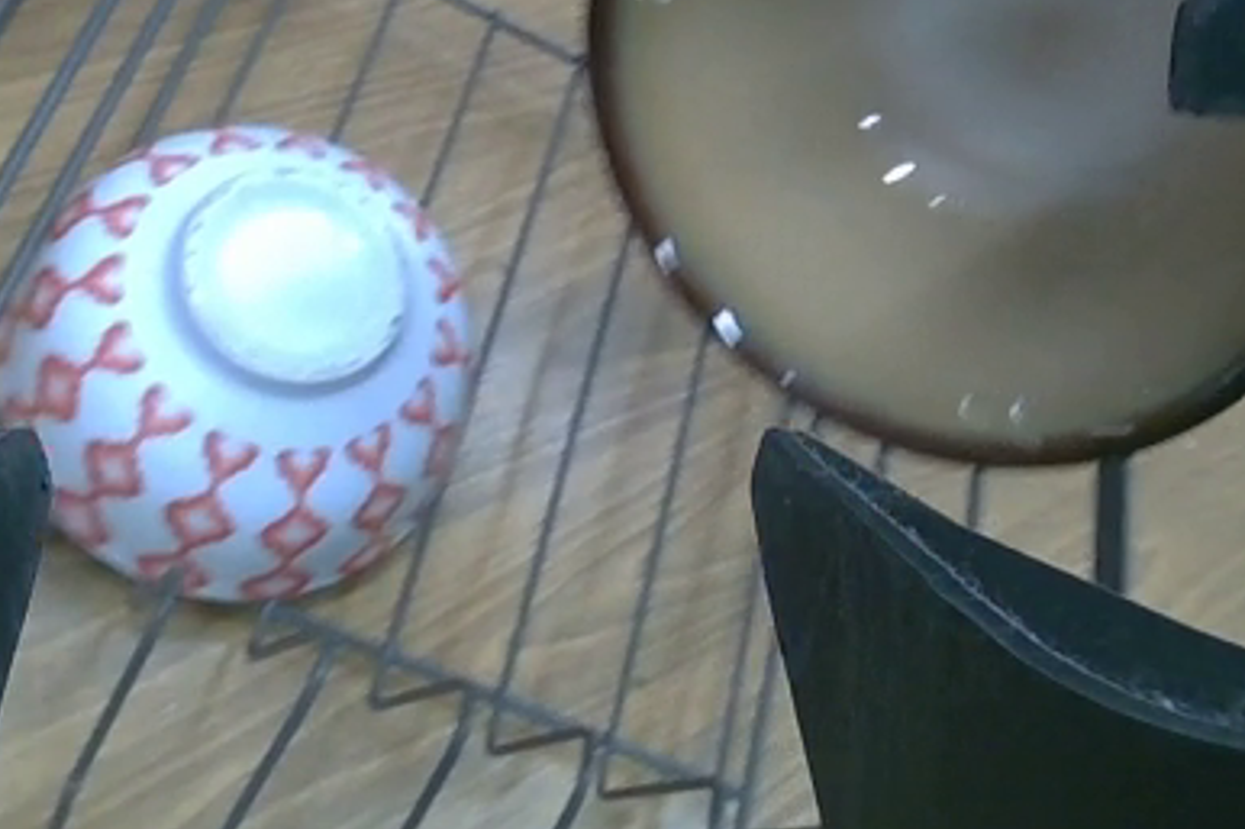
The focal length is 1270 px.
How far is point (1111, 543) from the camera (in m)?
0.275
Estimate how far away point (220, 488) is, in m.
0.262
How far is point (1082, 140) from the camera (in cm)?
18.8
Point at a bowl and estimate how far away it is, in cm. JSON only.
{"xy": [230, 346], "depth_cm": 25.4}
